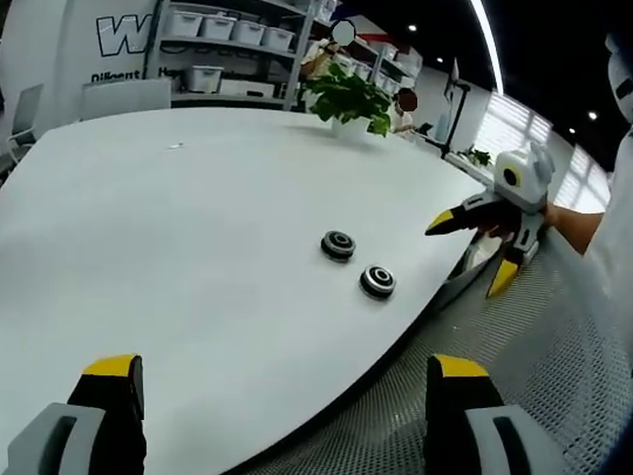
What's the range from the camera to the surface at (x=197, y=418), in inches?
approx. 4.8 inches
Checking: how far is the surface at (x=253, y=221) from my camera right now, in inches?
approx. 13.0 inches
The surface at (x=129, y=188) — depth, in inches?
approx. 12.4 inches
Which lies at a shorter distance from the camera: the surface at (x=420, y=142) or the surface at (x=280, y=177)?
the surface at (x=280, y=177)
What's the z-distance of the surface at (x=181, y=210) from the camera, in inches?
approx. 12.0 inches
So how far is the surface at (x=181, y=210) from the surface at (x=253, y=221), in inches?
approx. 4.1 inches
